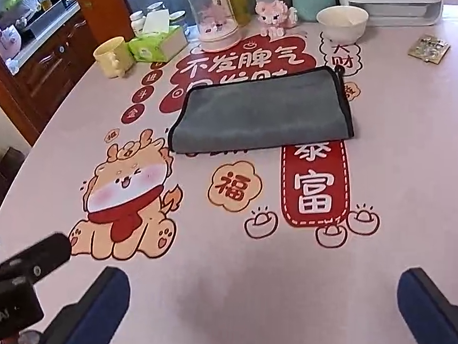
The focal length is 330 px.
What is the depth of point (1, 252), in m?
0.486
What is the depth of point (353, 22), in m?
0.664
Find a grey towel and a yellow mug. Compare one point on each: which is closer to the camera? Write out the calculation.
Grey towel: at (305, 107), depth ~ 53.3 cm
Yellow mug: at (115, 59), depth ~ 73.6 cm
Depths: 53.3 < 73.6
Answer: grey towel
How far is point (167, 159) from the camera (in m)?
0.545
